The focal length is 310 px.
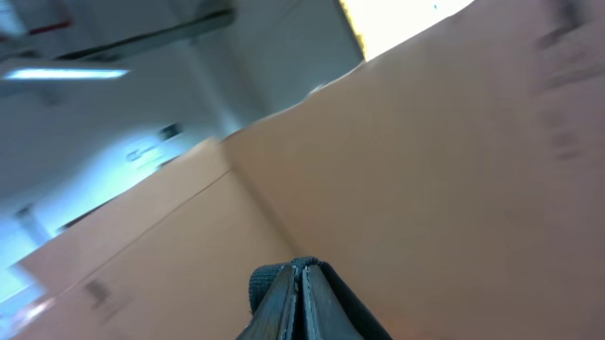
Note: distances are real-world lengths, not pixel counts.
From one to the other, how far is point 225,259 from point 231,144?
41.9 cm

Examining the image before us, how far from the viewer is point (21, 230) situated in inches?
121.51

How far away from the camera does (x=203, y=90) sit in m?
4.370

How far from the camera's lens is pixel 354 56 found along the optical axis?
312.0cm

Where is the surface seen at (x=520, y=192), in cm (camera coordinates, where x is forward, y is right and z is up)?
(45.5, 33.0, -3.5)

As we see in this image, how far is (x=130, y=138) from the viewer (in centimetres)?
377.0

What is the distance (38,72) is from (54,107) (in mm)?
407

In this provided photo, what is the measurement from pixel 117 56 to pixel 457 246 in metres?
4.221

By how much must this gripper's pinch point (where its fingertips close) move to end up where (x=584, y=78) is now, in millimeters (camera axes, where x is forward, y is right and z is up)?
(249, 322, 136)

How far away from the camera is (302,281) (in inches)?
3.25

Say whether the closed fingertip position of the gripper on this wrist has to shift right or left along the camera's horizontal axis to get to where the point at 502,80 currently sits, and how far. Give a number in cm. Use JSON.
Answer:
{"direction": "right", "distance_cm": 26.4}

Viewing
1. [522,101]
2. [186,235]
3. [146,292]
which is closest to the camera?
[522,101]

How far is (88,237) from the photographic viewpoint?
86.4 cm

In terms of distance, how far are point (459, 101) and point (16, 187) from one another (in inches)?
162.85

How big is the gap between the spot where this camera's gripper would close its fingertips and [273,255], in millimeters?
1188

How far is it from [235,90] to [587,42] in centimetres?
462.5

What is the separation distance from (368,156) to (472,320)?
43.1 cm

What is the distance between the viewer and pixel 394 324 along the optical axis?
914 millimetres

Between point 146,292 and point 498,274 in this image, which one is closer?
point 498,274

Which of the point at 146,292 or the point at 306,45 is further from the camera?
the point at 306,45

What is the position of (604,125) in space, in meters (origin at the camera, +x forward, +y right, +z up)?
(0.352, 0.353, 0.051)

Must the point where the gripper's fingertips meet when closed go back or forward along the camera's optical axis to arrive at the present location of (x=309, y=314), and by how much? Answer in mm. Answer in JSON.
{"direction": "back", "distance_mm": 34}

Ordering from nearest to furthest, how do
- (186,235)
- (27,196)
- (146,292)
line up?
(146,292)
(186,235)
(27,196)

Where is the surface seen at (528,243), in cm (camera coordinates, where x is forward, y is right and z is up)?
(48.6, 36.7, -11.9)

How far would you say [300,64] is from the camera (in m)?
3.670

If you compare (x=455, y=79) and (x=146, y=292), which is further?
(x=146, y=292)

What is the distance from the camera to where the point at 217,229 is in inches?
43.80
